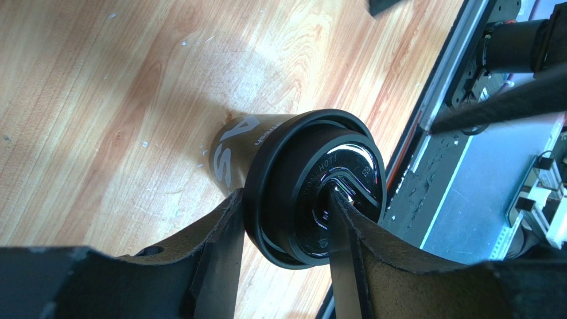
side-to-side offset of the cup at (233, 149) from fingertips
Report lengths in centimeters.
left by 3.1 centimeters
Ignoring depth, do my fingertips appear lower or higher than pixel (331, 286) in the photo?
higher
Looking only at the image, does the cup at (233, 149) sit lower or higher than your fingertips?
higher
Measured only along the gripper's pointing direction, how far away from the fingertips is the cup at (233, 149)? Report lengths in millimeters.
around 31 millimeters
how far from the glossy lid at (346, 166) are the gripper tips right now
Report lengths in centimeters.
around 3.5 centimeters
